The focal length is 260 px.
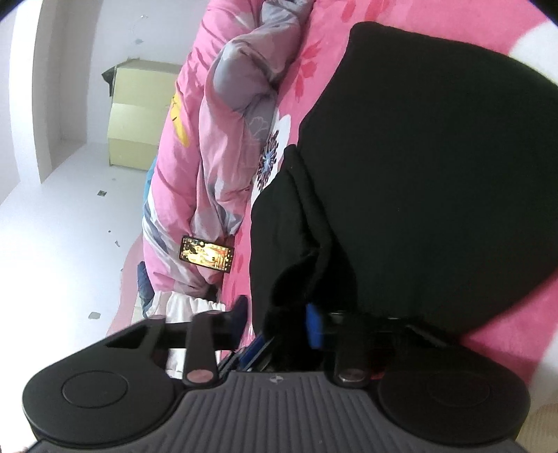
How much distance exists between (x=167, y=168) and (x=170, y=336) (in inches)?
23.96

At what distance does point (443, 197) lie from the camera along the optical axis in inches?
3.94

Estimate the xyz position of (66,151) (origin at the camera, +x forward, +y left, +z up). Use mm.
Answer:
(2059, 2344, 964)

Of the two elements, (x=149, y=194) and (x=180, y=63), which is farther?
(x=180, y=63)

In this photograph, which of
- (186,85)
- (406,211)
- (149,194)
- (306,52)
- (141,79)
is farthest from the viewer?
(141,79)

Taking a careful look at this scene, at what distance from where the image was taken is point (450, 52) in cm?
9.0

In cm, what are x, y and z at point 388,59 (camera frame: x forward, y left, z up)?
(14.5, -8.2, 13.2)

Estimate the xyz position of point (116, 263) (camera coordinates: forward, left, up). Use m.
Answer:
(1.561, 1.119, -0.179)

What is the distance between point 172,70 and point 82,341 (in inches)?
85.89

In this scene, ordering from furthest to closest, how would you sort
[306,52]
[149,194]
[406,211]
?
[149,194]
[306,52]
[406,211]

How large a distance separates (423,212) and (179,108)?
617 mm

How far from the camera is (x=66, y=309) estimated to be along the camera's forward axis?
3.902ft

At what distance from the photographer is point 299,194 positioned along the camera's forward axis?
9.22 inches

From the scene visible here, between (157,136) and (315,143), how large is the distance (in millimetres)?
2252

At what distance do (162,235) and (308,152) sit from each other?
0.56m

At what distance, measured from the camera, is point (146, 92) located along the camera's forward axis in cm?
175.0

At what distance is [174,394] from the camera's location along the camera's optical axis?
4.7 cm

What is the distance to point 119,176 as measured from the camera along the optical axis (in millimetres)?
2125

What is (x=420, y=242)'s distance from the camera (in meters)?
0.11

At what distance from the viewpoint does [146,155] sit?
2134 millimetres

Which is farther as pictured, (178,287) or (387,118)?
(178,287)

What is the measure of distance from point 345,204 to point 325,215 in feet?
0.08
